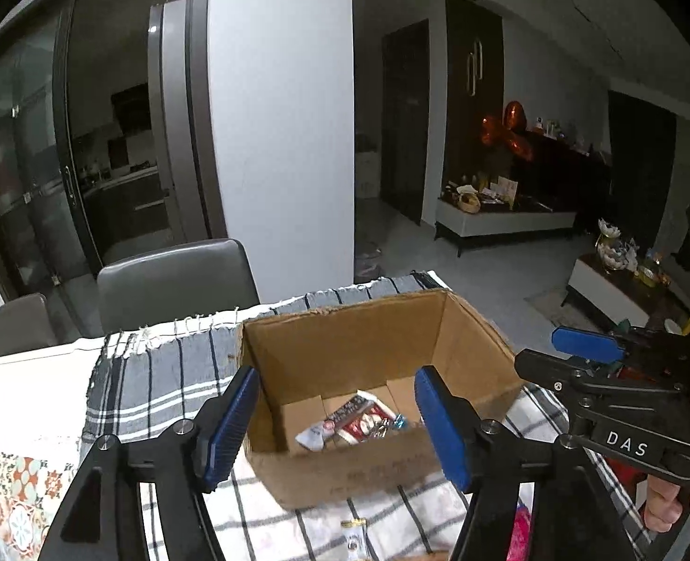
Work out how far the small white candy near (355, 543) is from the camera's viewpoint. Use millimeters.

193 mm

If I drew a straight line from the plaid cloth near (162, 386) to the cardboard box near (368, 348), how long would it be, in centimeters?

32.2 cm

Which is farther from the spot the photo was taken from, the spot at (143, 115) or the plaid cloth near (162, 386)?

the spot at (143, 115)

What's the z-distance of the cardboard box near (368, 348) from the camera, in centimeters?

32.4 cm

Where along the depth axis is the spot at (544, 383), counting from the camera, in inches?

4.8 in

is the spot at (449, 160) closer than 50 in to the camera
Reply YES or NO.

NO

